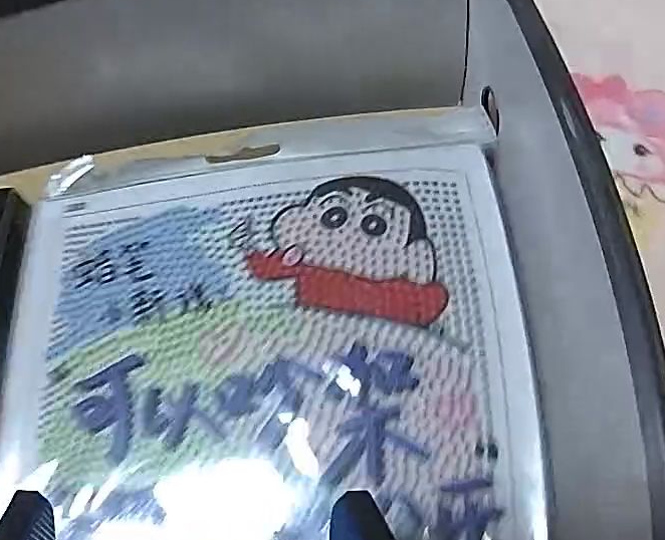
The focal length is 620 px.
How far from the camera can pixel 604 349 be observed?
137mm

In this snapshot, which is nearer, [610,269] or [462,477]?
[610,269]

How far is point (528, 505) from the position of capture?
0.520 feet

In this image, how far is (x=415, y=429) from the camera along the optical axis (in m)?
0.170

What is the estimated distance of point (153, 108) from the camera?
0.838 ft

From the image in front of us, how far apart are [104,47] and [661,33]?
270mm

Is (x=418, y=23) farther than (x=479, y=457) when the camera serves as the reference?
Yes

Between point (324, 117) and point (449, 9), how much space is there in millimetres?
76

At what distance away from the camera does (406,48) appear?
241 mm

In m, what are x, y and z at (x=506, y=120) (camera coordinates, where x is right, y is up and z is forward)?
(0.064, 0.053, 0.212)

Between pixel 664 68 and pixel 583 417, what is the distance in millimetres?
206

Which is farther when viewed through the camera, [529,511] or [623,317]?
[529,511]

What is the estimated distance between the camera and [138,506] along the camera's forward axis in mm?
165

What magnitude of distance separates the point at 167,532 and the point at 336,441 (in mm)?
55

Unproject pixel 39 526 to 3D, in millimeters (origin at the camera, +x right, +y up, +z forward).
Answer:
(-50, -45, 93)

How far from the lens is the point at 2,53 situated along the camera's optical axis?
21.8cm

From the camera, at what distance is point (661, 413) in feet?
0.351

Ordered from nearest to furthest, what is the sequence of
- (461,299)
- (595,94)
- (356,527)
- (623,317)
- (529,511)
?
(356,527), (623,317), (529,511), (461,299), (595,94)

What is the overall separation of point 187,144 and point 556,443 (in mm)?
181

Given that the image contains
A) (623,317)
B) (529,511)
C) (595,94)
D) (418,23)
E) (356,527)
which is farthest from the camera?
(595,94)

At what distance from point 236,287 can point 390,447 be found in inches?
2.75

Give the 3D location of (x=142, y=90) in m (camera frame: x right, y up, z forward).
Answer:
(-0.077, 0.078, 0.247)

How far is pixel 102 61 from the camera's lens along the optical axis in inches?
9.10
